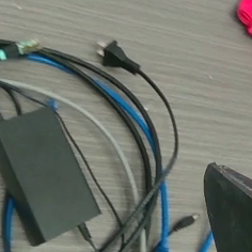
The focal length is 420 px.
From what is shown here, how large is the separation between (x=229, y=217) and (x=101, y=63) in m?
0.35

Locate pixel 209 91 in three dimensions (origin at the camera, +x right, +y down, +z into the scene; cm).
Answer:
(9.7, -4.1, 49.9)

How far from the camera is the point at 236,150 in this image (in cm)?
48.0

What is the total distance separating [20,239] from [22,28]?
217 mm

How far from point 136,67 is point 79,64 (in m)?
0.06

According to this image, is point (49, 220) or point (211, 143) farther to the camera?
point (211, 143)

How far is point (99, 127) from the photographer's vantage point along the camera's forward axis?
0.41m

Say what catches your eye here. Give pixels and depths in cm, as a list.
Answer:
- black power brick [43,177]: 33.3 cm

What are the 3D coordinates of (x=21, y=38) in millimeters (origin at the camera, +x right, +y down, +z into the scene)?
(-108, -90, 427)

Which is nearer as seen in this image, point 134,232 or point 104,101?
point 134,232

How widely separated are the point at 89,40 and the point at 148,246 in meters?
0.22

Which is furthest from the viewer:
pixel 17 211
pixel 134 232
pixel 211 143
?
pixel 211 143

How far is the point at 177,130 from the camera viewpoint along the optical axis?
458 mm

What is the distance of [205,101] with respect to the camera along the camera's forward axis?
0.49 metres

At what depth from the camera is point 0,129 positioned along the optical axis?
33.2 centimetres

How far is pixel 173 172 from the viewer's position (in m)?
0.43

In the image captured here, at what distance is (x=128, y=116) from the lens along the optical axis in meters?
0.43

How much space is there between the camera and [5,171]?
0.34m
